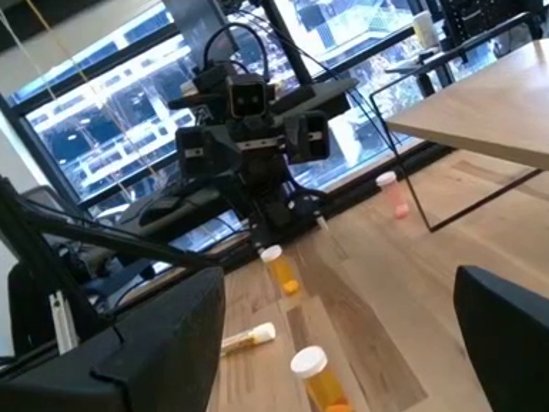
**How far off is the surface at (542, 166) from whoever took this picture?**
Approx. 0.244 metres.

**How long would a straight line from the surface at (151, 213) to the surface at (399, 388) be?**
Approx. 0.910 metres.

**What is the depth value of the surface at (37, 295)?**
Approx. 2.110 metres.

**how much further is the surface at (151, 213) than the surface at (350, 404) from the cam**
Approx. 0.812 metres.

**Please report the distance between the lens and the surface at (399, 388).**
Approx. 0.351 metres.

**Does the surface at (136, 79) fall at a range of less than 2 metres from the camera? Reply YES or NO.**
NO.

